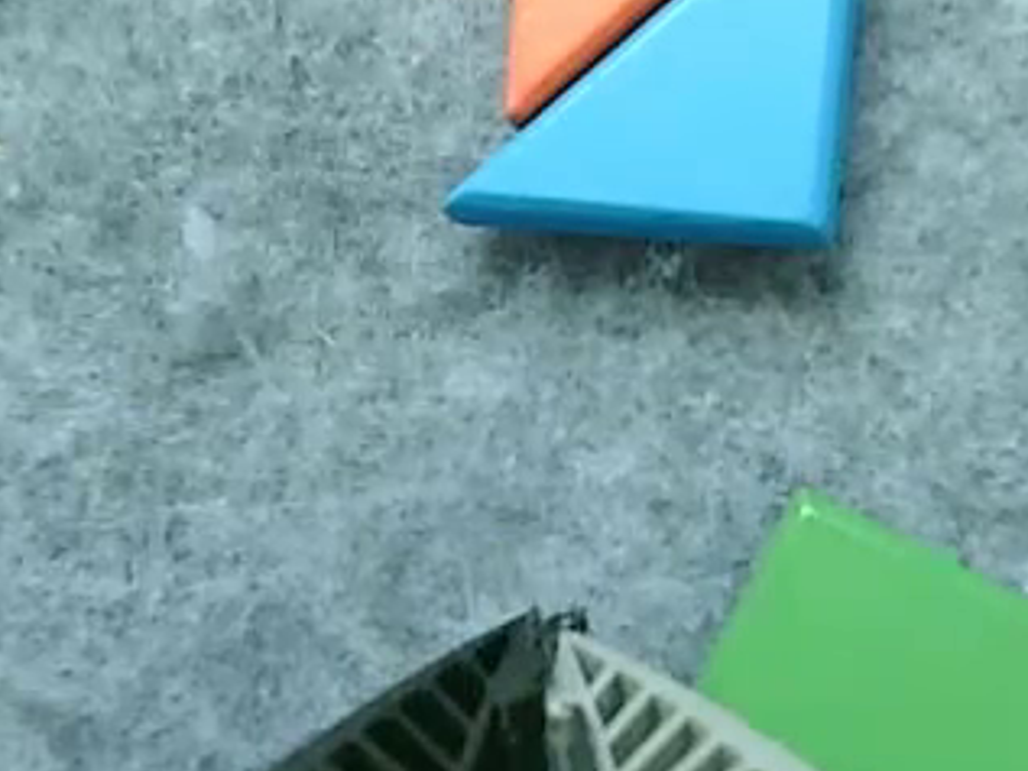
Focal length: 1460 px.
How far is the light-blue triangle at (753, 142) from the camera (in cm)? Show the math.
Actual size ~ 2.5 cm
Edges: (647, 20), (832, 232)
Apparent size = sqrt((832 - 647)**2 + (232 - 20)**2) = 281 px
Distance from the camera = focal length * actual size / apparent size = 1460 * 2.5 / 281 = 13.0 cm
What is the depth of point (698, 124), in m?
0.125
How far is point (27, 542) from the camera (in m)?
0.143
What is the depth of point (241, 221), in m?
0.141
